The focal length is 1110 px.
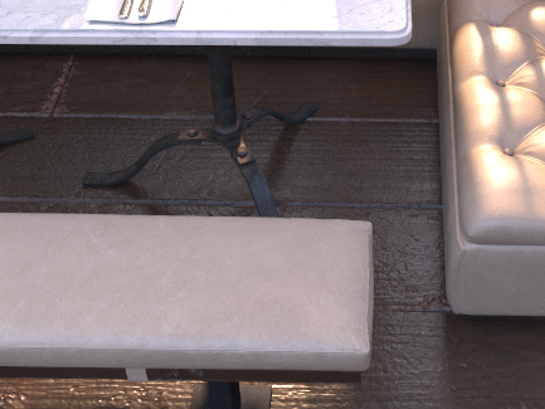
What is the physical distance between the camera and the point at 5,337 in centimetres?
179

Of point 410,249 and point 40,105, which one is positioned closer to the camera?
point 410,249

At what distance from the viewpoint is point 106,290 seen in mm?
1840

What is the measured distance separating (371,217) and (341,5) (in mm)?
700

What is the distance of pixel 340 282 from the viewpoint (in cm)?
183

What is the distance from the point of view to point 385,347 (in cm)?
223

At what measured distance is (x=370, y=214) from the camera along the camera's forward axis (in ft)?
8.30

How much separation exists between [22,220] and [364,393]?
0.71 meters

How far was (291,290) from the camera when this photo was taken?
71.5 inches

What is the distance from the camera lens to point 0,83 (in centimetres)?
299

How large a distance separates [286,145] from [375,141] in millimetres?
220

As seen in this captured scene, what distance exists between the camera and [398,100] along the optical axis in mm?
2852

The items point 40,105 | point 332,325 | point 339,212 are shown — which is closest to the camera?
point 332,325

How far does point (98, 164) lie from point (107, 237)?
810 mm

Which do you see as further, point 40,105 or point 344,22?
point 40,105

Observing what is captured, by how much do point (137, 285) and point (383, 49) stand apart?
1.35 metres

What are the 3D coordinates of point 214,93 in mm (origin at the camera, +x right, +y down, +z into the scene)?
(-125, -242, 2452)

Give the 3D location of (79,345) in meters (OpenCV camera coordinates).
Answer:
(-0.30, 0.22, 1.78)

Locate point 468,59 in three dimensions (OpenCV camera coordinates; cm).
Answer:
(44, -32, 245)

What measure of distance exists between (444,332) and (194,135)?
2.41ft

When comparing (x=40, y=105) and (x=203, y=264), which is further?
(x=40, y=105)

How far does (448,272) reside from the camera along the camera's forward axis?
2.17 meters

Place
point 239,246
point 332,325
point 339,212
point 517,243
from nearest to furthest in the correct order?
point 332,325
point 239,246
point 517,243
point 339,212
